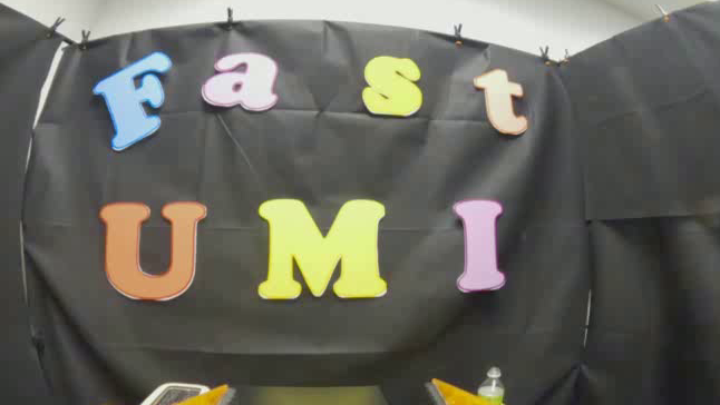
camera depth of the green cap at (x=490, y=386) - 63.8 cm
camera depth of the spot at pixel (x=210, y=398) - 11.2 cm
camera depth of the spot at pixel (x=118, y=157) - 89.4 cm
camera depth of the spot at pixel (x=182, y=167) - 93.3 cm
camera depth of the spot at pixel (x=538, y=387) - 93.2 cm
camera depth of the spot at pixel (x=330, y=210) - 99.5 cm
